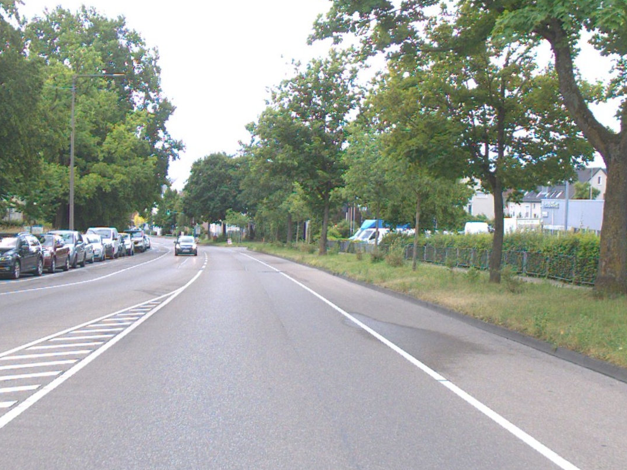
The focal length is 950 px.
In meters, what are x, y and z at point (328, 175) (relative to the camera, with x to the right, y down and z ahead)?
(0.84, -3.30, 54.96)

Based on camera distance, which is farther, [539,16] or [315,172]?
[315,172]

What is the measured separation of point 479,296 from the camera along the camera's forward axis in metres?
20.4

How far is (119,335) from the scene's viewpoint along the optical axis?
1438 centimetres

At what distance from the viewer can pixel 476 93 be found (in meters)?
24.4

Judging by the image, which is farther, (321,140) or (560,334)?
(321,140)

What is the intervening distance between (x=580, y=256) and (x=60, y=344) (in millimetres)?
22104

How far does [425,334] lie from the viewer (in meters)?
15.2

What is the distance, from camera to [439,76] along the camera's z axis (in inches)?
941

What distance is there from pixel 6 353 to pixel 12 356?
41cm

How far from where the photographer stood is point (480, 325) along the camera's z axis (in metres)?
16.8

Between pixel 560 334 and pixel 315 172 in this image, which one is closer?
pixel 560 334

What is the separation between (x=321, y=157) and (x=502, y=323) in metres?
41.3

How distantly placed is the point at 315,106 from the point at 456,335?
42264 mm

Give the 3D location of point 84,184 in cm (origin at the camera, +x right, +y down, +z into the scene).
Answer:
(-1787, -374, 7308)

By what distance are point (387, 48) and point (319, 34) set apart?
68.7 inches

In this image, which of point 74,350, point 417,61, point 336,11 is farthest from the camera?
point 417,61

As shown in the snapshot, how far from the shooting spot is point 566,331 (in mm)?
13748

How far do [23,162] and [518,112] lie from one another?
25581 millimetres

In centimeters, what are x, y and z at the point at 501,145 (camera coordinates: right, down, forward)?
(485, -220, 2465)

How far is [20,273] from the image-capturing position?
30.7 m

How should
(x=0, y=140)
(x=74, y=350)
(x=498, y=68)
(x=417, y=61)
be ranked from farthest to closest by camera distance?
(x=0, y=140), (x=498, y=68), (x=417, y=61), (x=74, y=350)

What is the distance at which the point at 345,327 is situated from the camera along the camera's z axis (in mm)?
16237
